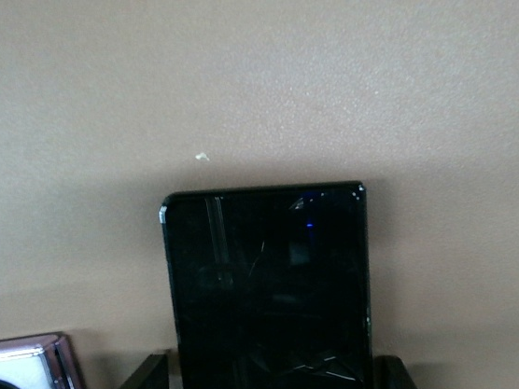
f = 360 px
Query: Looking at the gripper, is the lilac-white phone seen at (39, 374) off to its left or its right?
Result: Left
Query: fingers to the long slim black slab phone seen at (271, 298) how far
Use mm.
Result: 55mm
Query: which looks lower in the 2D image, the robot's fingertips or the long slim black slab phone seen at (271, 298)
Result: The robot's fingertips
